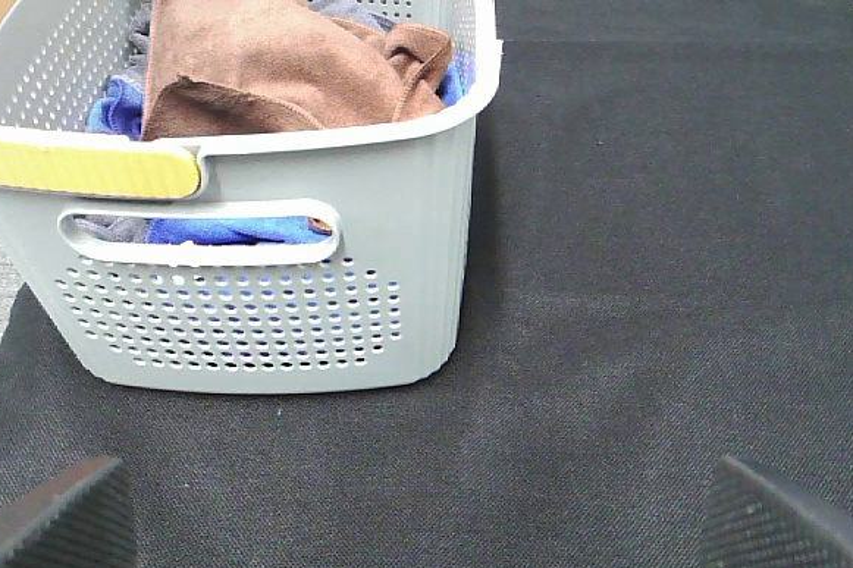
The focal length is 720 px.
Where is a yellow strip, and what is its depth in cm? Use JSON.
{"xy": [74, 165], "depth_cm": 28.4}
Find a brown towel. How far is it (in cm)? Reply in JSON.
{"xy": [285, 68], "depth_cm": 48.5}
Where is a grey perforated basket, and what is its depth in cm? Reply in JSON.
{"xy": [276, 294], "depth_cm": 35.2}
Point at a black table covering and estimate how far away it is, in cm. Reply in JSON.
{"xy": [659, 294], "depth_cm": 48.0}
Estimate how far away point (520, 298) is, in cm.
47.9
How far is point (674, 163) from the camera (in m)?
0.567
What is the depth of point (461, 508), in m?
0.384
